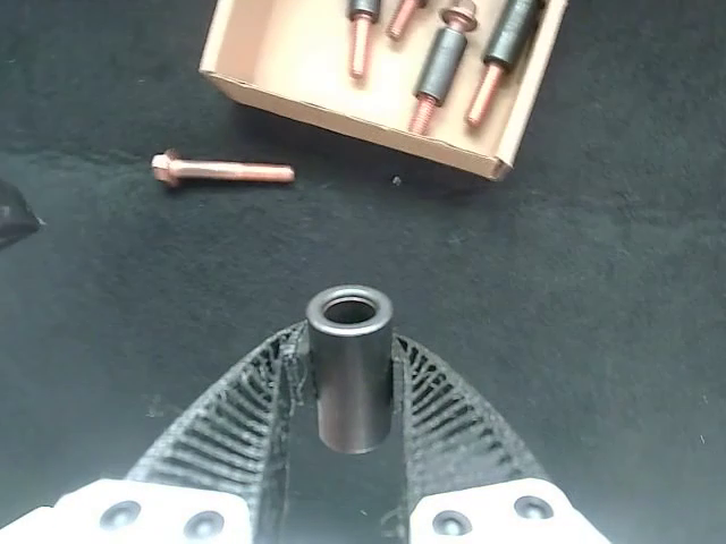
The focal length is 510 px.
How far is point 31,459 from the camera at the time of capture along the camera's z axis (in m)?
0.313

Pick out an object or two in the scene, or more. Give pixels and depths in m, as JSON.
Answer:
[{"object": "dark sleeve", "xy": [351, 387], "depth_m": 0.118}]

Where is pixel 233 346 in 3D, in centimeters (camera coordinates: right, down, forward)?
(-7.2, 4.7, 29.8)

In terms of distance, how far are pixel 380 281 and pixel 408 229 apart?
0.033 m

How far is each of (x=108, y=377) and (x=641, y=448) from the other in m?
0.296

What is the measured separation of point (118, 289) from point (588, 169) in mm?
275

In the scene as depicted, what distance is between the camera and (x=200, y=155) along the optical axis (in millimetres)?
310

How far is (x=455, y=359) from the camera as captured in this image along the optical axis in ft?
0.895

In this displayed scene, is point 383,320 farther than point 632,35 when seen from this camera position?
No

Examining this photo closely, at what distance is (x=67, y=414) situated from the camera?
31.3 cm

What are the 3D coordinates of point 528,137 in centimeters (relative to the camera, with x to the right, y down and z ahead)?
(9.0, -6.7, 27.2)

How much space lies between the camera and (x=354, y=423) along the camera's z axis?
12.3 cm

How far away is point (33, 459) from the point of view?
1.027 ft

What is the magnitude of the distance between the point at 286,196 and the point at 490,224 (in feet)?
0.380

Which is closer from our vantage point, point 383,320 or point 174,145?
point 383,320

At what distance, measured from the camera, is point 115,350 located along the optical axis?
1.022 ft

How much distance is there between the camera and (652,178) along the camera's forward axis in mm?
259

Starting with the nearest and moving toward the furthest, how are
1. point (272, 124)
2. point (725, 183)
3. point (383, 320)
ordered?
point (383, 320) → point (725, 183) → point (272, 124)
